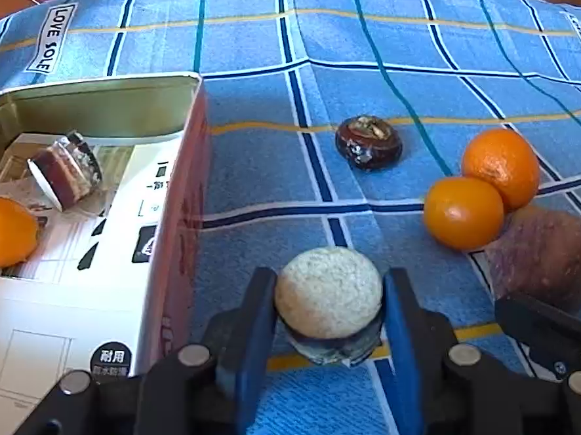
Prompt: If the image were rotated 180 degrees in its own plane, which side of the dark wrinkled fruit at 367,139 would the small round fruit at 462,207 be on, right or left?
Response: left

Prompt: If the small round fruit at 462,207 were shoved straight toward the dark wrinkled fruit at 367,139, which way would it slide in the camera's view, right or left?
Response: left

